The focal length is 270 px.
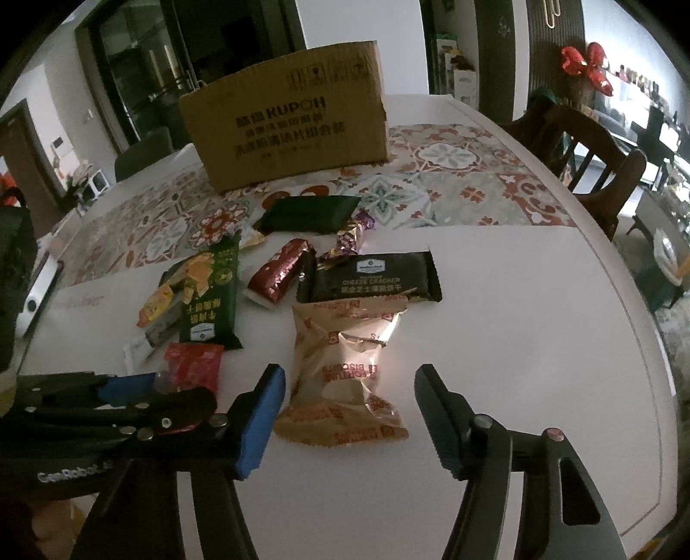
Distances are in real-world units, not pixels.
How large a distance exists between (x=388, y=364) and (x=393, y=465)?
2.22 inches

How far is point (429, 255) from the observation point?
172 mm

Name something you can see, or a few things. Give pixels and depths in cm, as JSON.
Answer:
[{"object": "tan packet", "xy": [345, 366], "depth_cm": 10.9}]

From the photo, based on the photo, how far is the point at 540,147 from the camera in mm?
435

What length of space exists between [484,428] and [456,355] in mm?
76

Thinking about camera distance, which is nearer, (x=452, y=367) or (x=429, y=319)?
(x=452, y=367)

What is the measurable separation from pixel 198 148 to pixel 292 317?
0.258m

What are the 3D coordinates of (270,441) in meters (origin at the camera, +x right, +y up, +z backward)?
(-0.043, -0.079, -0.125)

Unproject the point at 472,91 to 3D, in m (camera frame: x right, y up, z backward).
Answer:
(1.545, 2.570, -2.308)

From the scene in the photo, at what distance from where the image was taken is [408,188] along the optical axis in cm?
24.6

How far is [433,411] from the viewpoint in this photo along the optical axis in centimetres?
8.9

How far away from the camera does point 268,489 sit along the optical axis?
108 mm

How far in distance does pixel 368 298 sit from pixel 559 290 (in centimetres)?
14.4

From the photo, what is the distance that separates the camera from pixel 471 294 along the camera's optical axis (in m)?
0.162

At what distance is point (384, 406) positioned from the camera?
10.8 cm

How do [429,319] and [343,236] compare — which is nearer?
[429,319]

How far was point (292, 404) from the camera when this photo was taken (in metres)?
0.114

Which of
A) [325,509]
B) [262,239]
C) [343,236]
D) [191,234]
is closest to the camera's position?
[325,509]
